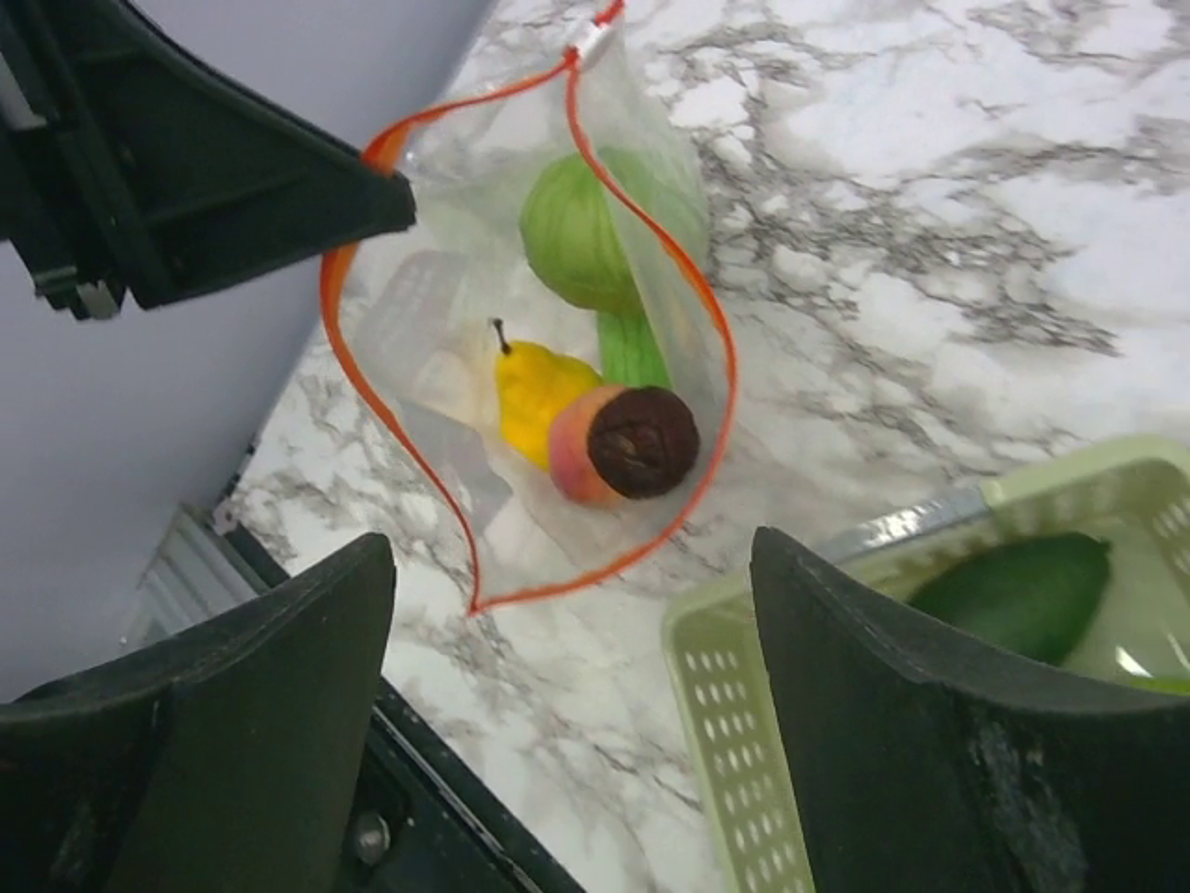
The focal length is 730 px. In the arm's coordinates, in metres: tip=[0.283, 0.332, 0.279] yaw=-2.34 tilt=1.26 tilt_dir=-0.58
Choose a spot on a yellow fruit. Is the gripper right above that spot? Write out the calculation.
Yellow fruit: at (540, 382)
Where the gripper would land: (850, 639)
Gap right in the picture ≈ -0.136 m
Gap up in the picture ≈ 0.142 m
Picture right, in the arm's axes = (cos(yaw), sin(yaw)) = (cos(-2.34), sin(-2.34)) = (-0.696, -0.718)
Picture up, in the arm's axes = (-sin(yaw), cos(yaw)) = (0.718, -0.696)
Move = gap right × picture right + gap up × picture up = -0.136 × (-0.696, -0.718) + 0.142 × (0.718, -0.696) = (0.197, -0.001) m
Target = tip + move = (0.283, 0.332) + (0.197, -0.001) = (0.480, 0.331) m
Distance to move = √(0.197² + (-0.001)²) = 0.197 m
Lined up (within 0.02 m)? 0.197 ≥ 0.02, so no
